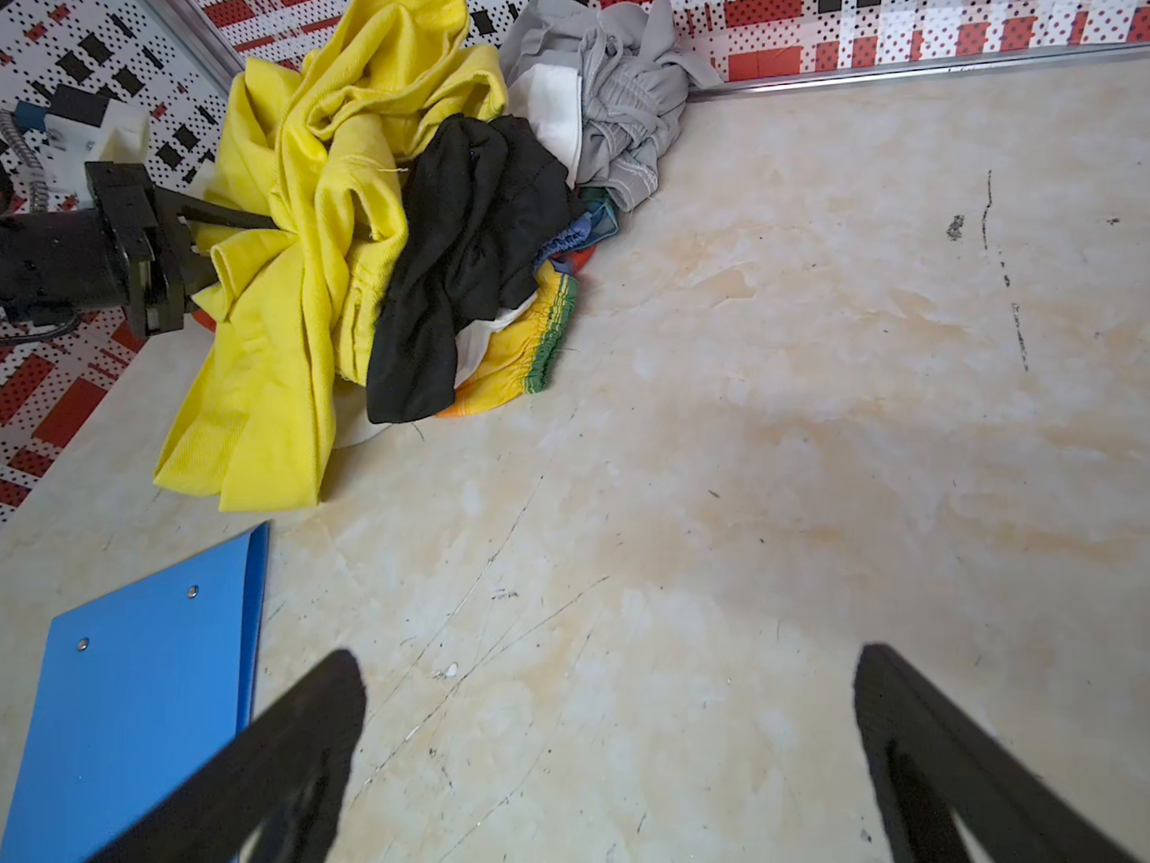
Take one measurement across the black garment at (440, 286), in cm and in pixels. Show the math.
Physical span ≈ 21.5 cm
Edges: (368, 414), (530, 129)
Span in pixels = √((530 − 368)² + (414 − 129)²) = 328 px
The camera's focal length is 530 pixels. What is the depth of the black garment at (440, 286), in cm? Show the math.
Depth = focal length × physical span / span in pixels = 530 × 21.5 / 328 = 34.7 cm
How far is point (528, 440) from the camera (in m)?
0.35
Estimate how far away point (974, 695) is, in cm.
22.0
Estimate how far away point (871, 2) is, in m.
0.43
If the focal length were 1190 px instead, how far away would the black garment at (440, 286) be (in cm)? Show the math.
Depth = focal length × physical span / span in pixels = 1190 × 21.5 / 328 = 78.0 cm
